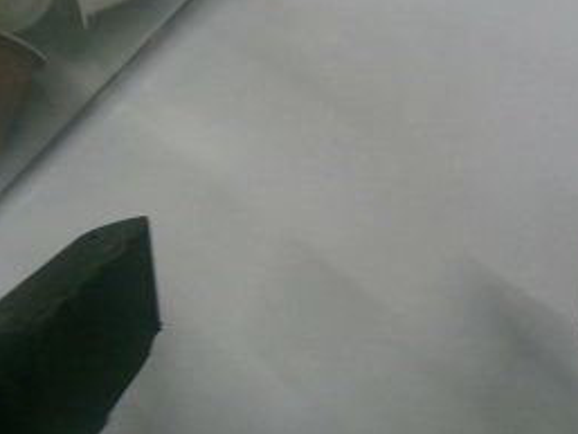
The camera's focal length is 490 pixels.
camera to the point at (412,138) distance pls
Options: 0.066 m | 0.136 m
0.136 m
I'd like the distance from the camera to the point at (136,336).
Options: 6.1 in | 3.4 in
3.4 in
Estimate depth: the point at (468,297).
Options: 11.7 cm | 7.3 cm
11.7 cm
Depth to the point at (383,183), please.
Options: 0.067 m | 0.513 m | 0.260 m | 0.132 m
0.132 m
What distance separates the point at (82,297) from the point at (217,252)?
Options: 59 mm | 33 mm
59 mm
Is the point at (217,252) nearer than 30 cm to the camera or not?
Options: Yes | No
Yes
